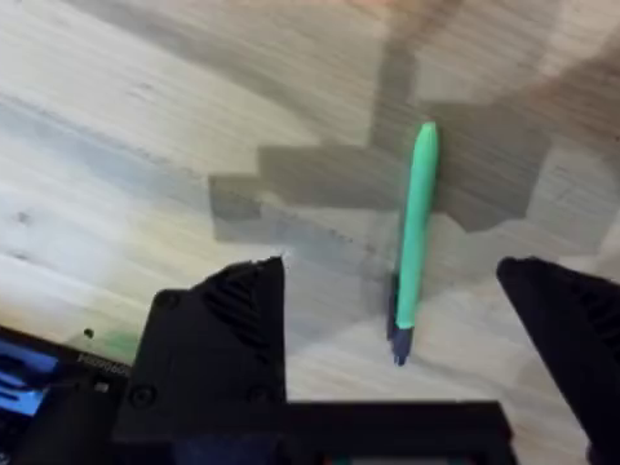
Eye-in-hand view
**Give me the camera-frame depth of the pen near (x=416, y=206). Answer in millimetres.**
Approx. 213mm

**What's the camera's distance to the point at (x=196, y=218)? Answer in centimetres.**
Approx. 22.6cm

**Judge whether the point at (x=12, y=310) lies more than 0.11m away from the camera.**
Yes

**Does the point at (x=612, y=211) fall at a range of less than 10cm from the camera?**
No

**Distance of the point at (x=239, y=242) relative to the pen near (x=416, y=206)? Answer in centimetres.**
Approx. 8.7cm

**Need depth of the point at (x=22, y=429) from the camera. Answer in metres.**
Approx. 0.312m

